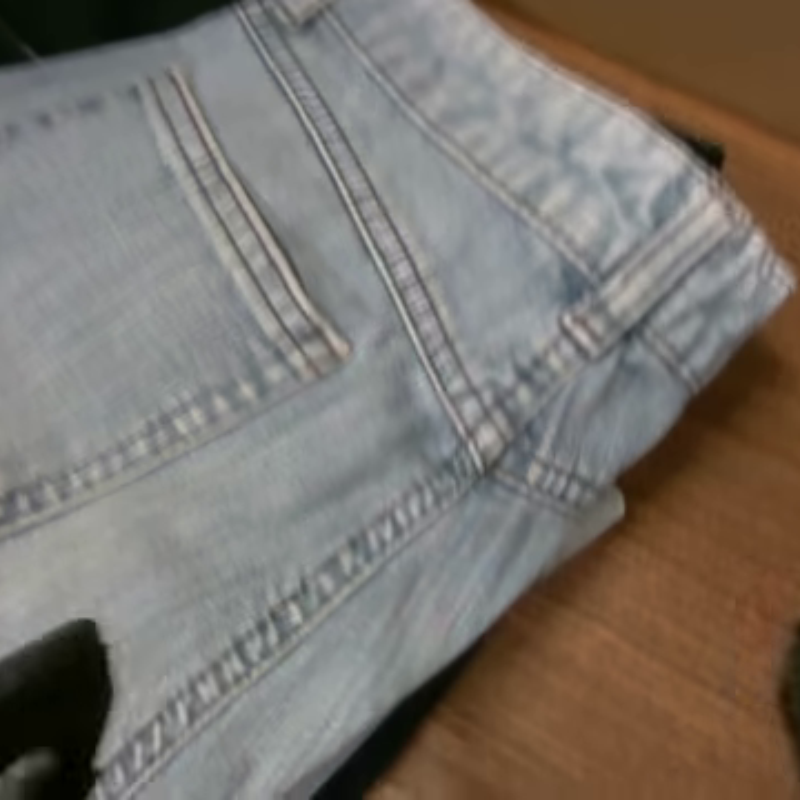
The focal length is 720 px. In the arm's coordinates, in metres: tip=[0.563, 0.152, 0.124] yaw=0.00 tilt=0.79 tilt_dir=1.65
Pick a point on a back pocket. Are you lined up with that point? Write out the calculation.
Back pocket: at (32, 334)
Where the gripper would land if lowered vertically: (480, 652)
Offset right in the picture: about -0.122 m
Offset up in the picture: about 0.083 m
Picture right, in the arm's axes = (cos(yaw), sin(yaw)) = (cos(0.00), sin(0.00)) = (1.000, 0.000)
Picture up, in the arm's axes = (-sin(yaw), cos(yaw)) = (0.000, 1.000)
Move = offset right * picture right + offset up * picture up = -0.122 * (1.000, 0.000) + 0.083 * (0.000, 1.000) = (-0.122, 0.083) m
Target = tip + move = (0.563, 0.152) + (-0.122, 0.083) = (0.441, 0.235) m
Distance to move = sqrt((-0.122)^2 + 0.083^2) = 0.148 m
Lined up (within 0.02 m)? 0.148 >= 0.02, so no
